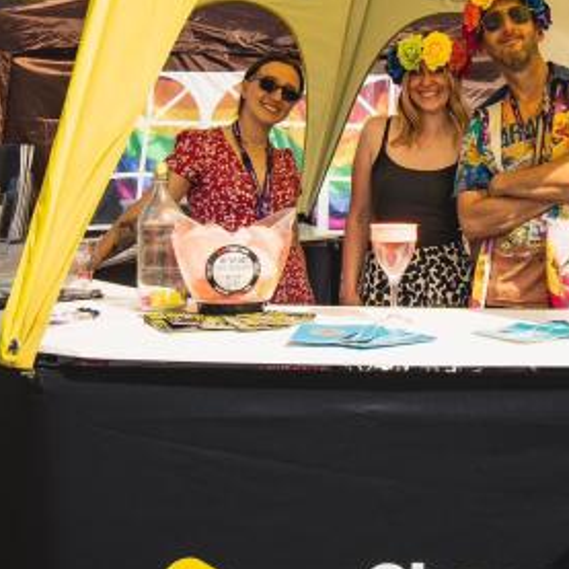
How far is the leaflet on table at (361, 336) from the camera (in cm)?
207.0
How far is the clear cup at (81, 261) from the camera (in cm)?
278.1
